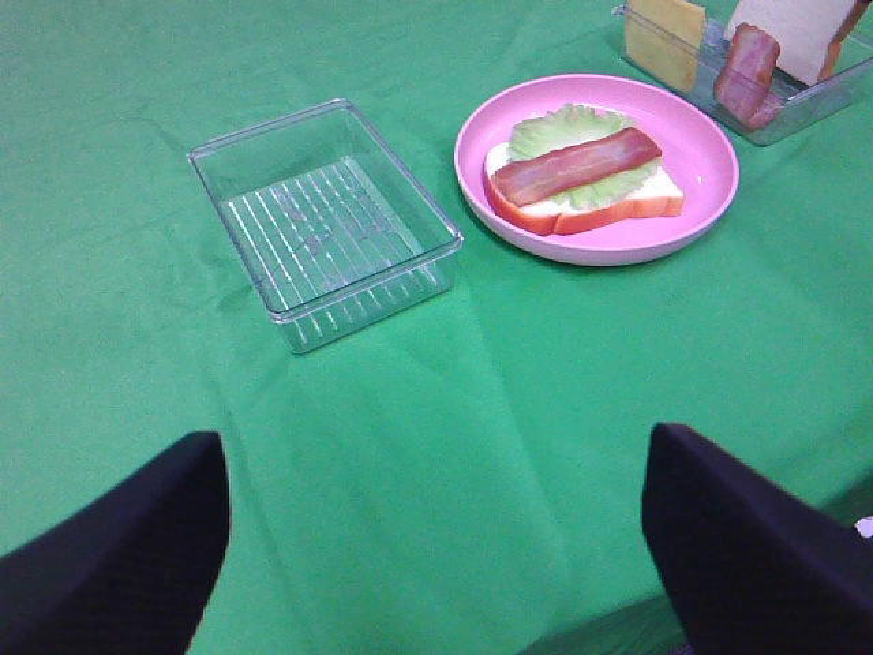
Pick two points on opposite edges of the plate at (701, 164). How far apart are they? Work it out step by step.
True span: about 20.7 cm
Edge pixels: (456, 169), (738, 169)
Span in the image = 738 - 456 = 282 px
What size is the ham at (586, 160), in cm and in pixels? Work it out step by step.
True span: about 12.7 cm
Edge pixels: (498, 190), (651, 139)
Span in the image = sqrt((651 - 498)^2 + (190 - 139)^2) = 161 px
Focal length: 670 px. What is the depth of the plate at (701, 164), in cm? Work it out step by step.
Distance from the camera = focal length * true span / span in the image = 670 * 20.7 / 282 = 49.2 cm
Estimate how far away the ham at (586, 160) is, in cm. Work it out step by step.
Distance from the camera = focal length * true span / span in the image = 670 * 12.7 / 161 = 52.9 cm
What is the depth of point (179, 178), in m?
0.560
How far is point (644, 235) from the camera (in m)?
0.492
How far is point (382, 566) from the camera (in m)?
0.349
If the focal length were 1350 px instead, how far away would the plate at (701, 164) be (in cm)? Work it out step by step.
Distance from the camera = focal length * true span / span in the image = 1350 * 20.7 / 282 = 99.1 cm
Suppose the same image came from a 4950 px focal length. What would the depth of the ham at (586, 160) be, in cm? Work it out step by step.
Distance from the camera = focal length * true span / span in the image = 4950 * 12.7 / 161 = 390.5 cm
